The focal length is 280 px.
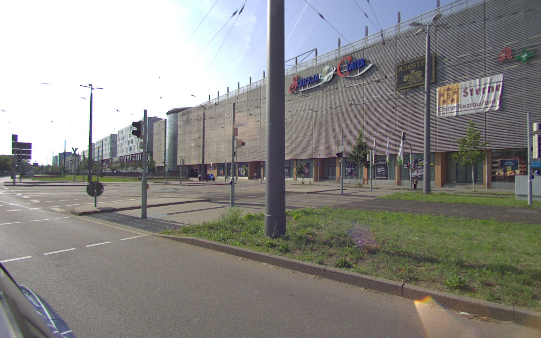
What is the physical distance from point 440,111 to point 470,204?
26991mm

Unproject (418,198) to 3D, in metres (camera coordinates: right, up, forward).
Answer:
(10.06, -1.93, 18.54)

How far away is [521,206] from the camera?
1345 centimetres

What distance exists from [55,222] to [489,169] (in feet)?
135

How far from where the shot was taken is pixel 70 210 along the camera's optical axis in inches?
463

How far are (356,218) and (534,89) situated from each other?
1350 inches

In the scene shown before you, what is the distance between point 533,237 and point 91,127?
140 ft

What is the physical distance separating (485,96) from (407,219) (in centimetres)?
3393

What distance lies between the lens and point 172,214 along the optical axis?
1003cm

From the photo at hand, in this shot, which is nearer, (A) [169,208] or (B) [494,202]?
(A) [169,208]

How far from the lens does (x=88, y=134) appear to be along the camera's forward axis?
121 feet

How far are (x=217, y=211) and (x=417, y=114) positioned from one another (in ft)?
123

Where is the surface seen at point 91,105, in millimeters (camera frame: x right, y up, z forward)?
(-23105, 8001, 37066)

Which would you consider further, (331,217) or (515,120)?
(515,120)

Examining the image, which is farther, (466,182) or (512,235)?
(466,182)

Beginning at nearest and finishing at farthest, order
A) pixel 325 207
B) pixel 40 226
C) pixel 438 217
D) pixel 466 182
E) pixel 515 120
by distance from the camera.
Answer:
pixel 40 226
pixel 438 217
pixel 325 207
pixel 515 120
pixel 466 182

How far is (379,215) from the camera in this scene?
10.3 metres

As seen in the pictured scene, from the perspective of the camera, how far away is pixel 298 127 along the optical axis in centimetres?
5679

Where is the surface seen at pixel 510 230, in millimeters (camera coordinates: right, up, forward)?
(6448, -1610, 7413)

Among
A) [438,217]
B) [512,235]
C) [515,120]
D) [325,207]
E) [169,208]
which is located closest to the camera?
[512,235]

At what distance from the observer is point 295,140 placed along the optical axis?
57.4 metres

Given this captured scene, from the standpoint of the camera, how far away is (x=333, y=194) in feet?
71.4

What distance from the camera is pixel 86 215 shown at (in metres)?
10.0
